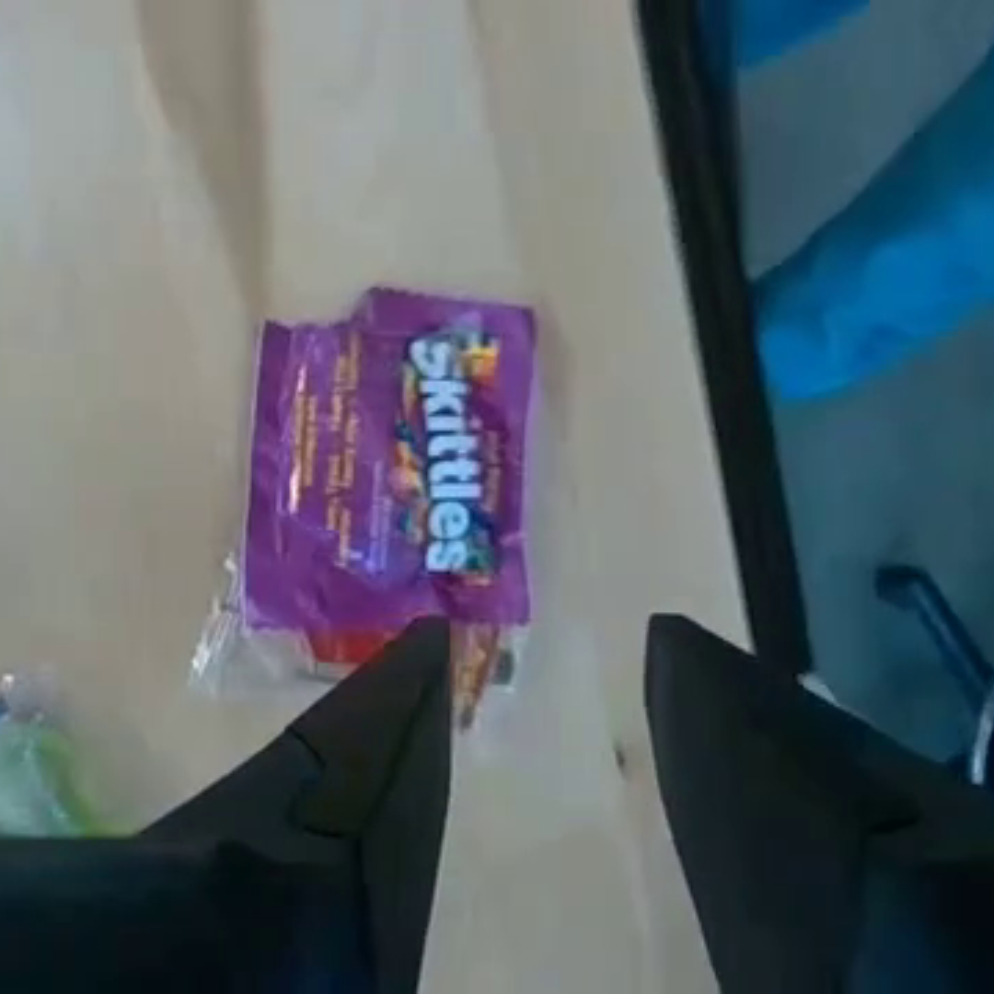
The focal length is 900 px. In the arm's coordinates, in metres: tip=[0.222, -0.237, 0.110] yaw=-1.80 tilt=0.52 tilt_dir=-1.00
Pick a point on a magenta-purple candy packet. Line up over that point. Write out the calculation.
Magenta-purple candy packet: pixel (396, 387)
Where the gripper would land: (345, 589)
Offset right in the picture: about 0.013 m
Offset up in the picture: about 0.050 m
Picture right, in the arm's axes = (cos(yaw), sin(yaw)) = (cos(-1.80), sin(-1.80)) = (-0.227, -0.974)
Picture up, in the arm's axes = (-sin(yaw), cos(yaw)) = (0.974, -0.227)
Move = offset right * picture right + offset up * picture up = 0.013 * (-0.227, -0.974) + 0.050 * (0.974, -0.227) = (0.046, -0.024) m
New position = tip + move = (0.222, -0.237) + (0.046, -0.024) = (0.268, -0.261) m
Distance to move = sqrt(0.046^2 + (-0.024)^2) = 0.052 m
Lined up before the move (within 0.02 m)? 0.052 >= 0.02, so no
